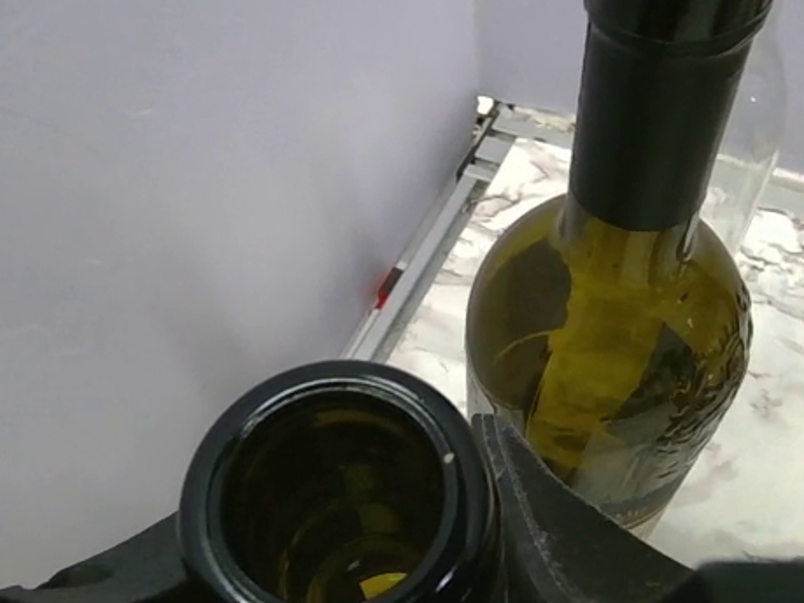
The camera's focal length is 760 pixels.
Prompt: How far do I need to slide sideways to line up with the dark wine bottle @ (606, 319)?
Response: right by 4.6 cm

Prompt: How much reach is still needed along the approach axis to get level with the dark wine bottle @ (606, 319)?
Response: 3.1 cm

